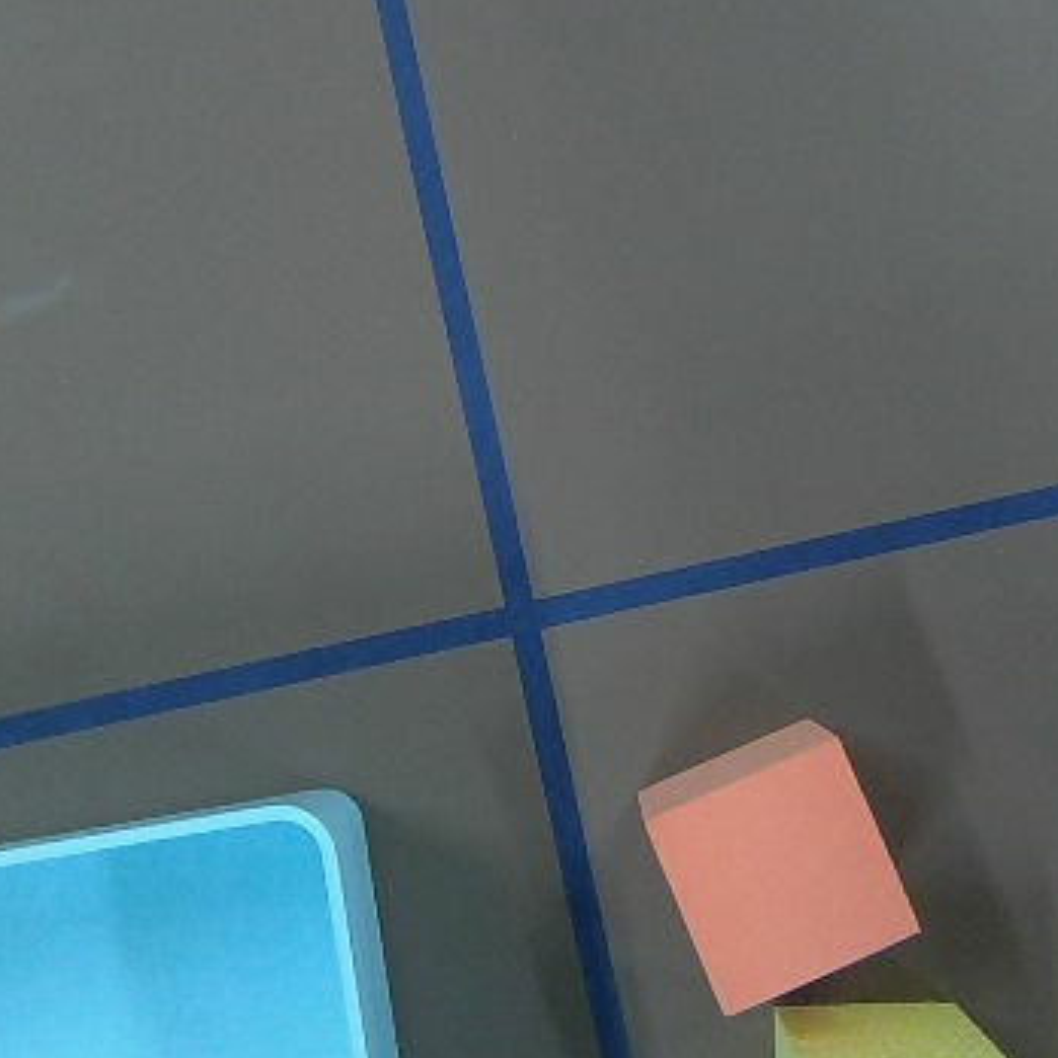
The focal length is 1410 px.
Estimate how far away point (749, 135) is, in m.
0.491
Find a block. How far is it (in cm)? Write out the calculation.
Pixel: (764, 834)
Edges: (679, 905), (875, 821)
Span in pixels = sqrt((875 - 679)**2 + (905 - 821)**2) = 213 px
Real span ~ 6.2 cm
Depth = focal length * real span / span in pixels = 1410 * 6.2 / 213 = 41.0 cm
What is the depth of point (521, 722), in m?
0.472
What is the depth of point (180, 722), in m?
0.473
